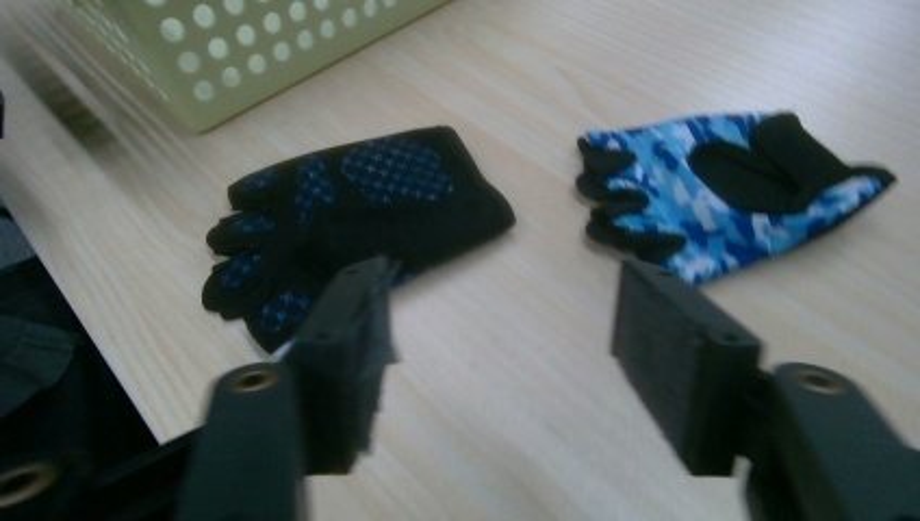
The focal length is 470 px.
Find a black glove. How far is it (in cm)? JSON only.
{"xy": [348, 207], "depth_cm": 19.9}
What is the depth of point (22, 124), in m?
0.248
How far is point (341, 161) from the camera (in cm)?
21.4
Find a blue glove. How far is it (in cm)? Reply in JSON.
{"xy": [727, 185], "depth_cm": 20.6}
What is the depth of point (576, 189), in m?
0.219
